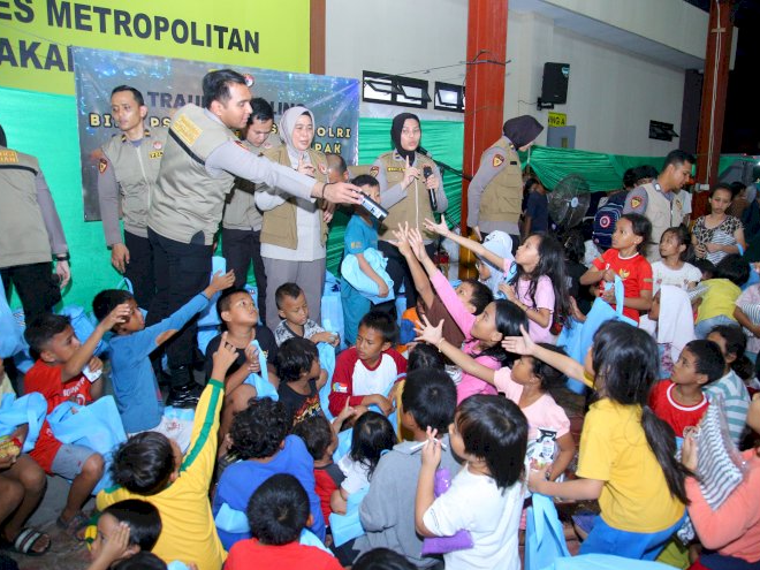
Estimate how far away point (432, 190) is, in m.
4.39
